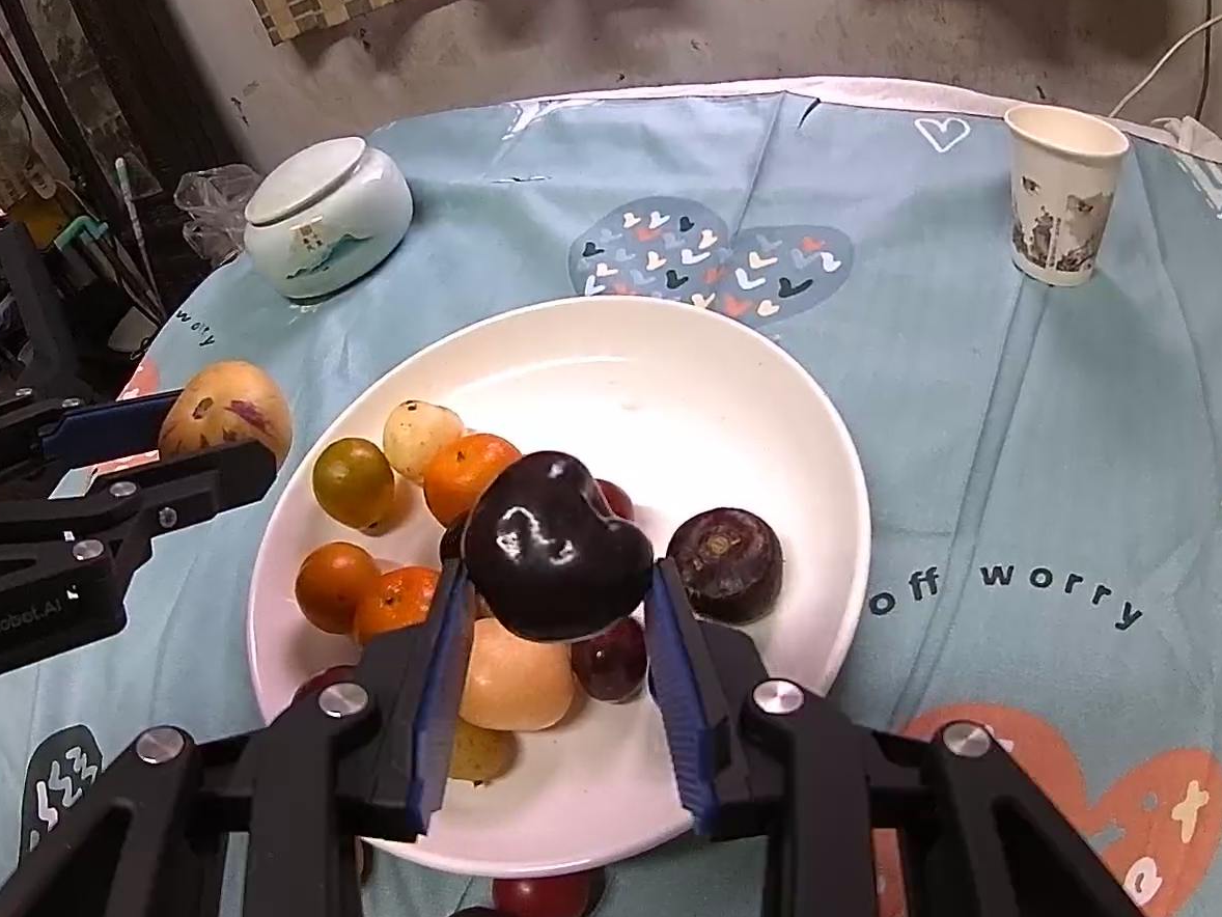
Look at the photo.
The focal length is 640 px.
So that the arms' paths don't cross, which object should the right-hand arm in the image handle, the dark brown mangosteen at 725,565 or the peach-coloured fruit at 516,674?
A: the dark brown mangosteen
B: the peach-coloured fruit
A
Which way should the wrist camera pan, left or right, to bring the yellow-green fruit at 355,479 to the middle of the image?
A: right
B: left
B
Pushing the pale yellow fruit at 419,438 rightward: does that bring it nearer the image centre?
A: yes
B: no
A
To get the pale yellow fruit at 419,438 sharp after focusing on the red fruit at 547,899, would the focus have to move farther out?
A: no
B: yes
B
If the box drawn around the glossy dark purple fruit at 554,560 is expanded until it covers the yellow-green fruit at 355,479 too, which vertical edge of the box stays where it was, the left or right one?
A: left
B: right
B
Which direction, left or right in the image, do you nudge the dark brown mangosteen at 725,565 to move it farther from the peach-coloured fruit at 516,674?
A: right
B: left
A
